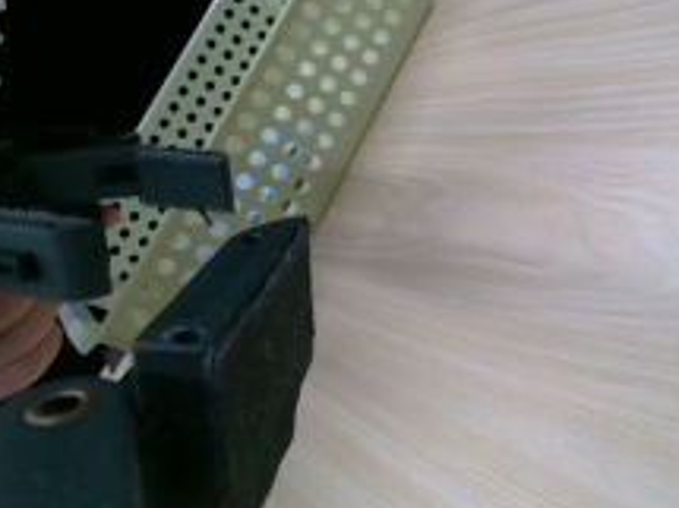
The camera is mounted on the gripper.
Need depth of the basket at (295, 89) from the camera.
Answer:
40.1 cm
